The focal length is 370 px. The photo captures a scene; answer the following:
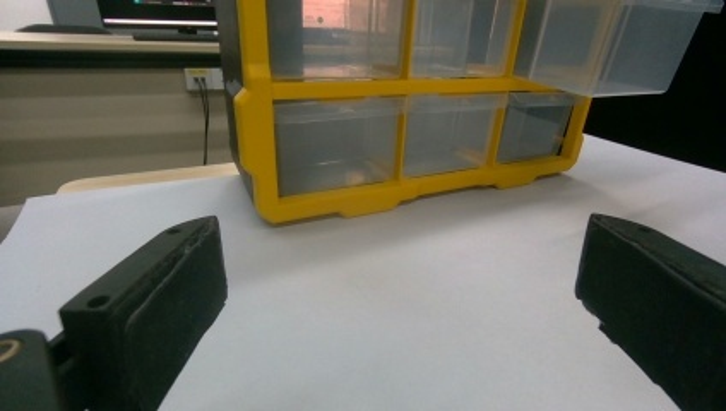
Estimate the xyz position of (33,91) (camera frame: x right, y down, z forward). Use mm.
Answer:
(-1177, -408, 1316)

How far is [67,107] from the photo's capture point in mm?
1376

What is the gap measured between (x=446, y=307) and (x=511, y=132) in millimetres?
251

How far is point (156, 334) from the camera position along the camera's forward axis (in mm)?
65

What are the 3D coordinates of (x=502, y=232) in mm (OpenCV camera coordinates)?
(126, 24, 336)

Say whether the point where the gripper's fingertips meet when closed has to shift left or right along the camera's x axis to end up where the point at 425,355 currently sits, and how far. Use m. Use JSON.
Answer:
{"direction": "right", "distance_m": 0.025}

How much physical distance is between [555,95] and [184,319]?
0.43 m

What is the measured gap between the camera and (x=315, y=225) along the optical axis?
33.0 cm

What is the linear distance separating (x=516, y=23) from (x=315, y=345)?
1.074ft

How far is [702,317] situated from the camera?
6.1 centimetres

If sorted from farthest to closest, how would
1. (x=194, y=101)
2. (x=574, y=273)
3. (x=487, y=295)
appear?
(x=194, y=101) > (x=574, y=273) > (x=487, y=295)

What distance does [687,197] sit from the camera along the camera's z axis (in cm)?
43.1

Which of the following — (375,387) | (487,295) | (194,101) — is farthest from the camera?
(194,101)

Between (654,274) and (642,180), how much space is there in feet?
1.66

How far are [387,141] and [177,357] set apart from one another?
0.965ft

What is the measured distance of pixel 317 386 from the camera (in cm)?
18.7

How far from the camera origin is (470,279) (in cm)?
27.2

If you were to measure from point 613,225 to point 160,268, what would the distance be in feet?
0.31

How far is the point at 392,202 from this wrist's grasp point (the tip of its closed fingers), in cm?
24.9

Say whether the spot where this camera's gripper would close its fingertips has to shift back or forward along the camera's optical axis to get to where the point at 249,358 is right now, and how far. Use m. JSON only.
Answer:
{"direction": "forward", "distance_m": 0.086}

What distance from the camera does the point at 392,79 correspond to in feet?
1.03

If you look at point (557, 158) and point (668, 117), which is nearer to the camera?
point (557, 158)

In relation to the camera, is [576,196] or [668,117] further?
[668,117]

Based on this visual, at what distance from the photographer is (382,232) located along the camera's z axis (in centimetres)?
32.4

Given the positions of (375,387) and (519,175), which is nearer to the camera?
(375,387)

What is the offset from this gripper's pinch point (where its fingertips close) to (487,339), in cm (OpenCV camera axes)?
(6.4, 7.2, 10.7)

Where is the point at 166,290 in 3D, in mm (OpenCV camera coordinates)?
(-36, 15, 68)
